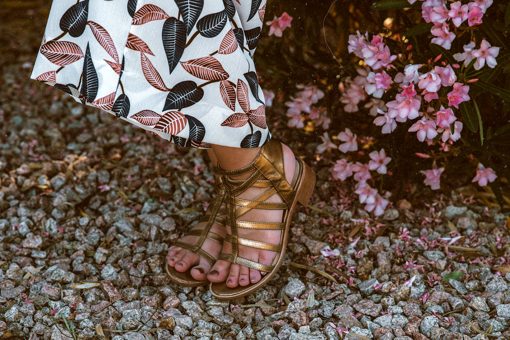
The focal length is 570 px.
The metallic gold strap at x=255, y=244 sits 0.770 m from the camera.
When the dried grass blade at x=315, y=271 and point x=130, y=156 are compared by distance to the camera, the closer is the dried grass blade at x=315, y=271.
Relative to the camera, the pink flower cluster at x=363, y=177 sits at a depth of 0.870 m.
